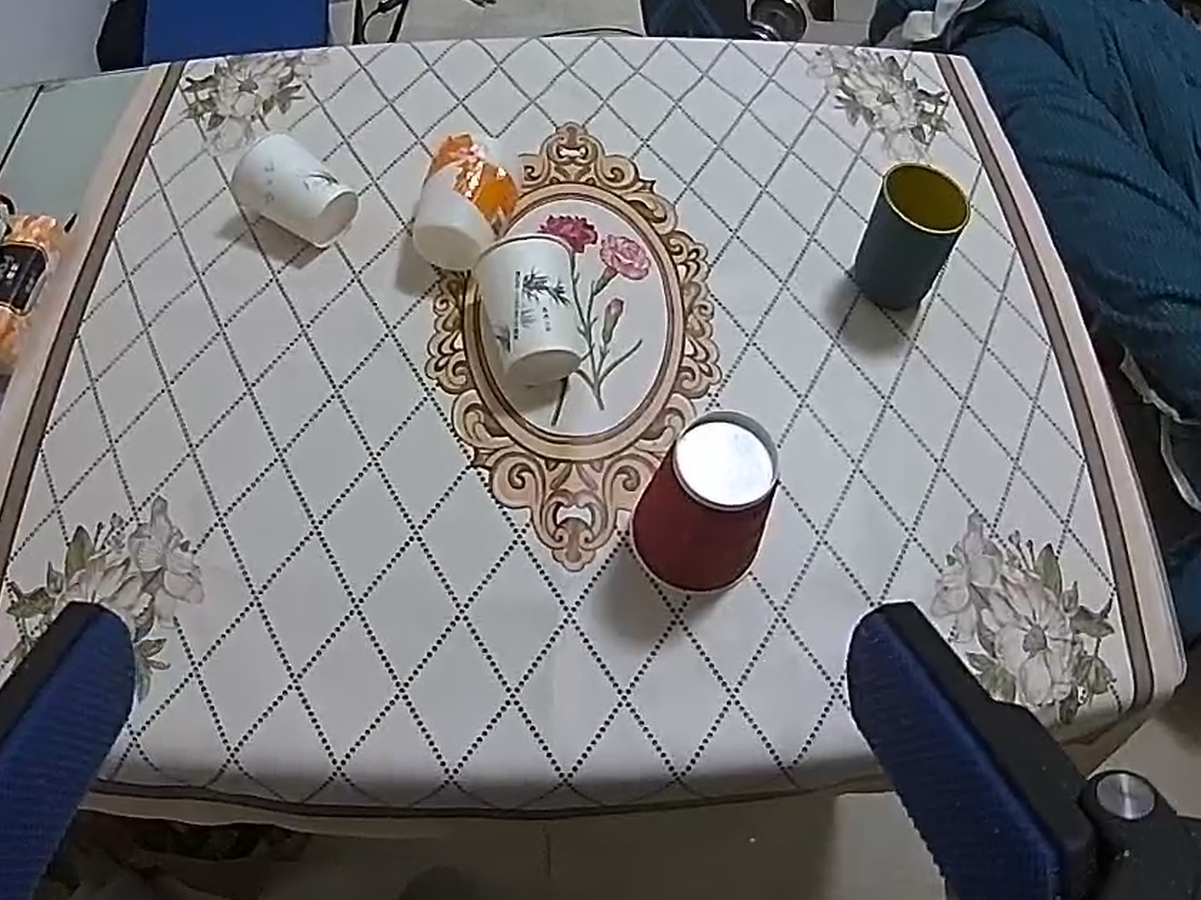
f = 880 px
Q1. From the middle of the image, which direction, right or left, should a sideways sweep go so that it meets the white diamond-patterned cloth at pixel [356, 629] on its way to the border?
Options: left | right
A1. left

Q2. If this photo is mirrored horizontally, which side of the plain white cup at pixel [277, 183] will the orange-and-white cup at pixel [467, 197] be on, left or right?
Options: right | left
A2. left

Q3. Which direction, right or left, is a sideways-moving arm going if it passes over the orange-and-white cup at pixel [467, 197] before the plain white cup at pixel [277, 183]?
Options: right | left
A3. left

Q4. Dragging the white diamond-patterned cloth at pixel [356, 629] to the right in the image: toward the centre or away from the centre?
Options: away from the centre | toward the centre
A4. toward the centre

